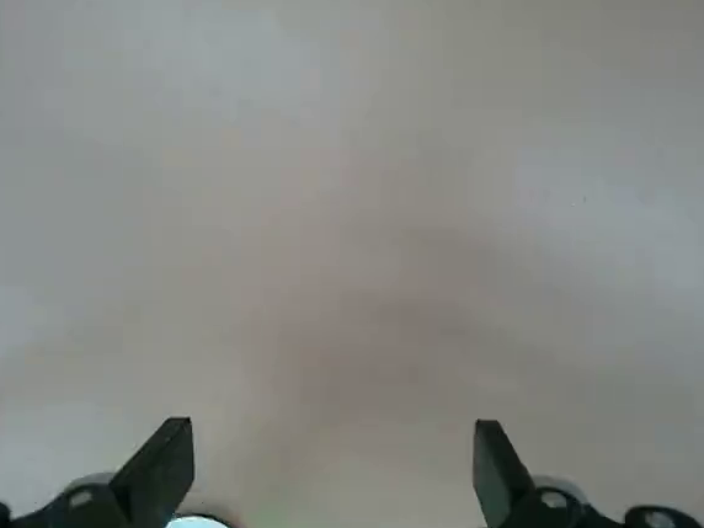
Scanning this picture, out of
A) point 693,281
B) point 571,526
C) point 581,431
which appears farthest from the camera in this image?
point 581,431

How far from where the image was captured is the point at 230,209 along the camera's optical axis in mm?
612

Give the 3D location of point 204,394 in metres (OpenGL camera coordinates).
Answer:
(-0.206, -0.184, -0.671)

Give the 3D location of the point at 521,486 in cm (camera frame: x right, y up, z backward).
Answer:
(3.8, -5.0, -10.4)

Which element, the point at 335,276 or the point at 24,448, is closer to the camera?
the point at 335,276

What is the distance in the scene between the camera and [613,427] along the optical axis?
2.226 ft

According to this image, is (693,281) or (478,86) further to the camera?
(693,281)

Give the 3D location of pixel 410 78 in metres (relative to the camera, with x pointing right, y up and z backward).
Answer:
(0.071, 0.223, -0.575)

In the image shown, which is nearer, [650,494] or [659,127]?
[659,127]

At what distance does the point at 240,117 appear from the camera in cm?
58.7

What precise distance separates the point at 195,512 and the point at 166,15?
0.68 metres

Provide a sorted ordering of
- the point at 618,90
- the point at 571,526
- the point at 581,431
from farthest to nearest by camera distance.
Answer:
the point at 581,431 > the point at 618,90 > the point at 571,526

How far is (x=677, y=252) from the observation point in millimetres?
620

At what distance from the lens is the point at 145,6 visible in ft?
1.84

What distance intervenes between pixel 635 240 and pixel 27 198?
2.581 feet

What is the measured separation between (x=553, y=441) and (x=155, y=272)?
60.8 centimetres

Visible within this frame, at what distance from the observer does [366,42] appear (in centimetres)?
56.7

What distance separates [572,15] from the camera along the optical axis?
55.8cm

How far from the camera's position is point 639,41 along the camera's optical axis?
56.3 cm

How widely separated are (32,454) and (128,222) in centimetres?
38.5

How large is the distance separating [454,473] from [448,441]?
0.182 feet

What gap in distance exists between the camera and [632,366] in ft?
2.15

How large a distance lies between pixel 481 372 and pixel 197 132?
1.609 feet
